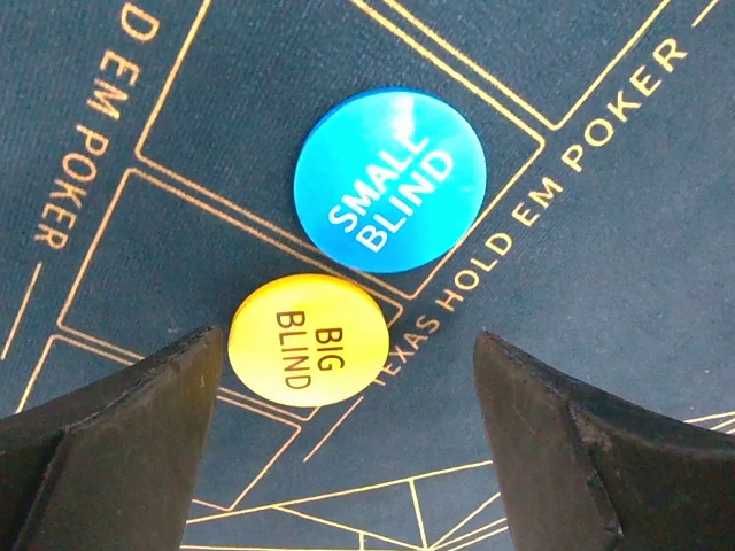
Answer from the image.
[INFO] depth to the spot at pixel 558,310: 165 mm
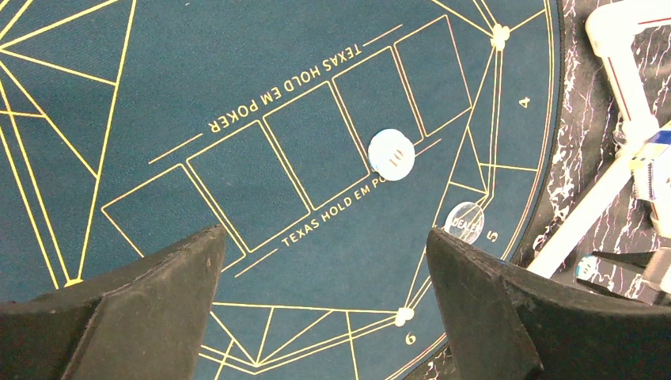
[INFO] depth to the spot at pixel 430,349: 395 mm
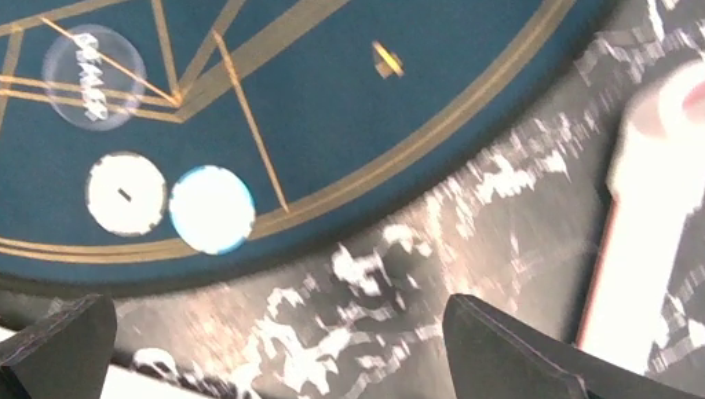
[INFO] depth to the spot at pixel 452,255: 285 mm
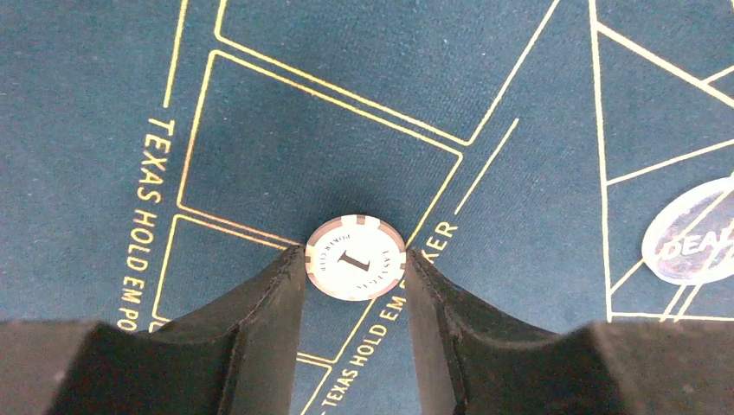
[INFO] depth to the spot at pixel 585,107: 124 mm
